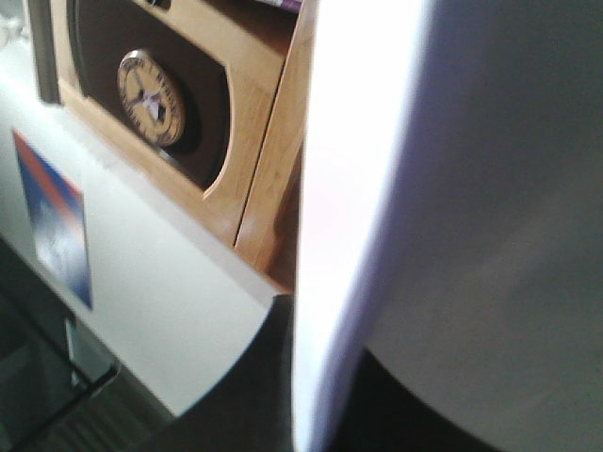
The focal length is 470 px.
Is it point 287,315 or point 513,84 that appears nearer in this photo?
point 287,315

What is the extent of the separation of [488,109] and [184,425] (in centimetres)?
30.9

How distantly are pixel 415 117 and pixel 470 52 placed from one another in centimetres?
15.4

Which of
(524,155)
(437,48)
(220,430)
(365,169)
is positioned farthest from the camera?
(524,155)

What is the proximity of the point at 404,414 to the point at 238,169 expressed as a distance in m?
0.722

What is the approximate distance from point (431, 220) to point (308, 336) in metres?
0.238

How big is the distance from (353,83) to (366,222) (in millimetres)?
25

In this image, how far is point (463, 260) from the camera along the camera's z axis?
362 millimetres

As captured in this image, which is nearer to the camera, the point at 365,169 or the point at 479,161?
the point at 365,169

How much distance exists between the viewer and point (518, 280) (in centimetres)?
35.3

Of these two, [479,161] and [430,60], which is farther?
[479,161]

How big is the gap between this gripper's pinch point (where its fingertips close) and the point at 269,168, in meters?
0.621

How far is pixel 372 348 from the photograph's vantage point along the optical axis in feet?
1.343

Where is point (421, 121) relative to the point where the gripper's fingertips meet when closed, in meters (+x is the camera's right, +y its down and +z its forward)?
(0.049, -0.067, 0.072)

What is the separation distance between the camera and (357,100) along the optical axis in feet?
0.279

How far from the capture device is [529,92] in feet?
1.026

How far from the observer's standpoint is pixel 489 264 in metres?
0.355

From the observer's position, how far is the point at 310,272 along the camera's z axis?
3.34 inches

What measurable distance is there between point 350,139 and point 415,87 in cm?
1.8

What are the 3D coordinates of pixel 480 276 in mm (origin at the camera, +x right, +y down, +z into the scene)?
(139, 51, 368)

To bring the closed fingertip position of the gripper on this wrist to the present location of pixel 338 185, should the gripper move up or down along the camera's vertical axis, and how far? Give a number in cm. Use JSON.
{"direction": "up", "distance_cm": 3.5}

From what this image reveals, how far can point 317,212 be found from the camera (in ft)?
0.297

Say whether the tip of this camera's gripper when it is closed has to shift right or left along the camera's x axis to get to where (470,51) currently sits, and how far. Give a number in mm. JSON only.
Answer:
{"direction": "right", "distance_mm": 97}

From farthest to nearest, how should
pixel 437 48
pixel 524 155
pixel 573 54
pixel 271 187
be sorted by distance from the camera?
pixel 271 187 → pixel 524 155 → pixel 573 54 → pixel 437 48

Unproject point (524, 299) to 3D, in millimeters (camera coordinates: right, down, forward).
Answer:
(168, 67, 358)

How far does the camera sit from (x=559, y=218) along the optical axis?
0.320 m

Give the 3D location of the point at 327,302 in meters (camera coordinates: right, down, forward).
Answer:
(0.006, 0.020, 0.105)
